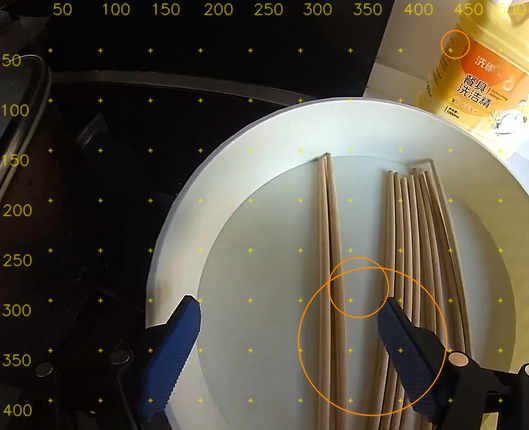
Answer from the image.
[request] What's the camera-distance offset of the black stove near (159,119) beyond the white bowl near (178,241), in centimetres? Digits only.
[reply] 14.6
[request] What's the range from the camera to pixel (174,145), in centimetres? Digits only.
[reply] 27.2
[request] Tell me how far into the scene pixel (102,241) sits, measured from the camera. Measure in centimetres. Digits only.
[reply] 15.3
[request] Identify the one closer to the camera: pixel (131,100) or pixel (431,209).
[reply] pixel (431,209)
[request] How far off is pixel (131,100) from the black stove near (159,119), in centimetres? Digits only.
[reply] 6.4
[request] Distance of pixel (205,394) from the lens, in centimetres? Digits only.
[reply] 14.1
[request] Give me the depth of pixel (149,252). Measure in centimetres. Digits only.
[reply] 17.5
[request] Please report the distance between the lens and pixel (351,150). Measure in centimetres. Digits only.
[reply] 22.7
